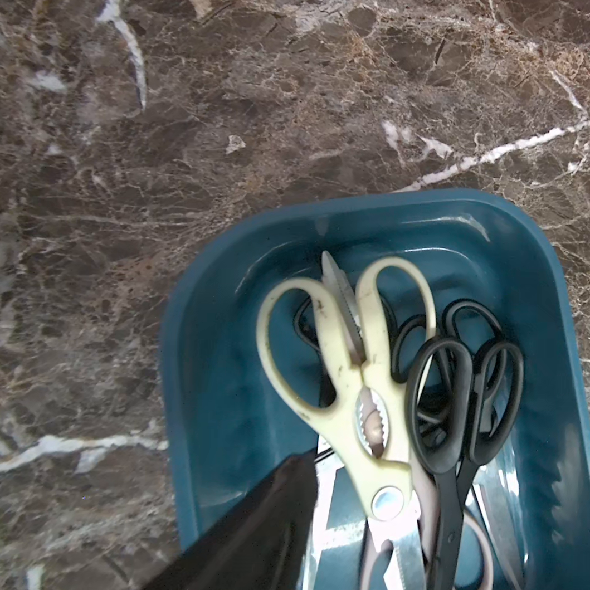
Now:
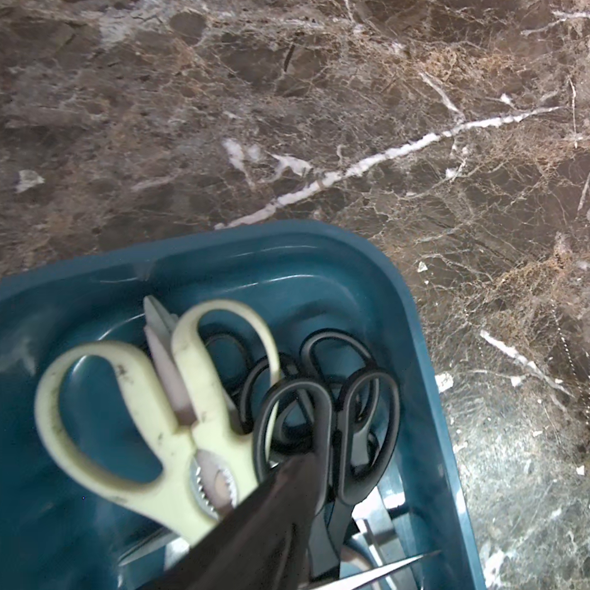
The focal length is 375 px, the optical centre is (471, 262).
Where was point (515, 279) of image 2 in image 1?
out of view
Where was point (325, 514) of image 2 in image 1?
[457, 469]
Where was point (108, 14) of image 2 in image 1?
[302, 8]
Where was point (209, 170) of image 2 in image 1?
[370, 147]
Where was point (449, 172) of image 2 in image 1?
[571, 166]
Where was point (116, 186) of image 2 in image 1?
[297, 154]
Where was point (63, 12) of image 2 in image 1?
[270, 5]
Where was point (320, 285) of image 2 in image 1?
[455, 259]
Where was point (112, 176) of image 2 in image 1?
[295, 146]
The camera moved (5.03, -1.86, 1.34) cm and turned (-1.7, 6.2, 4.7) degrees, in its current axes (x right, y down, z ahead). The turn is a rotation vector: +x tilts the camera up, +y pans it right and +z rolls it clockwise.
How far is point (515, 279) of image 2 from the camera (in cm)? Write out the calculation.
Match in image 1: out of view, so can't triangulate
Estimated depth: about 26.6 cm
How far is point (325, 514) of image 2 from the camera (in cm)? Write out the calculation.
Match in image 1: (457, 469)
Lens distortion: small, but non-square pixels can throw off triangulation
Estimated depth: about 18.8 cm
